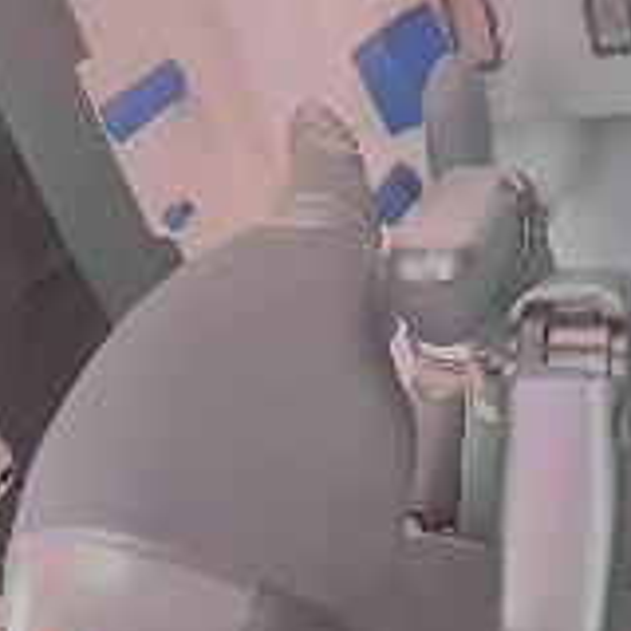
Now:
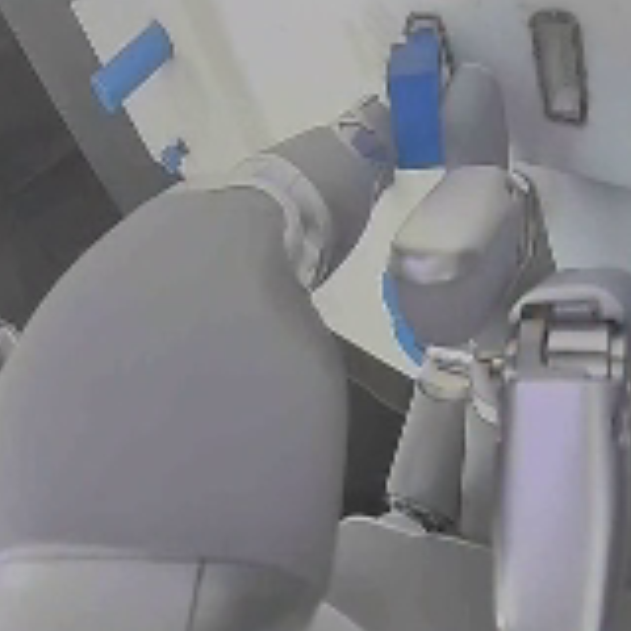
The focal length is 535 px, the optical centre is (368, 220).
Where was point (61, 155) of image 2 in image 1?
[51, 271]
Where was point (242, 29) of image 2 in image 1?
[261, 54]
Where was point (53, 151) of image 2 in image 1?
[43, 267]
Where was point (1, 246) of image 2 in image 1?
out of view
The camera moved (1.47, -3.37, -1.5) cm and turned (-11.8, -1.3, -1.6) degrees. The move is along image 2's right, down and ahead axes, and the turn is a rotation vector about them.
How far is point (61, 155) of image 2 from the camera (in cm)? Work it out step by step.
In image 1: (51, 271)
Lens distortion: too large to triangulate
Depth by eye ≈ 110.6 cm
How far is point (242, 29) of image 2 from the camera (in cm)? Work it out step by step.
In image 1: (261, 54)
Lens distortion: too large to triangulate
Depth by eye ≈ 20.6 cm
